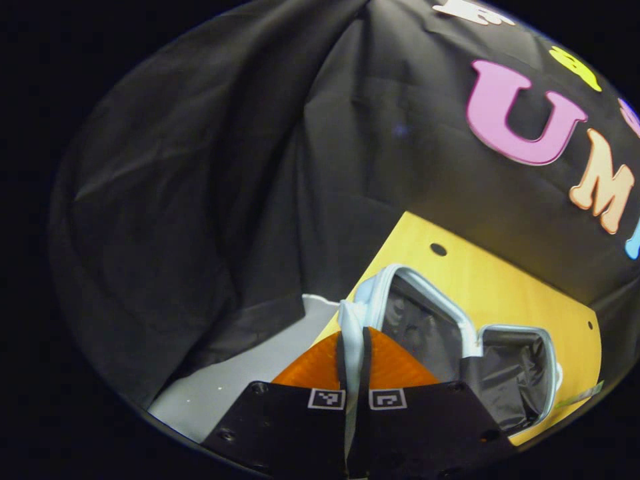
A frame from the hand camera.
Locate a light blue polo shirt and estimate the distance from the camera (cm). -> I can't spot any light blue polo shirt.
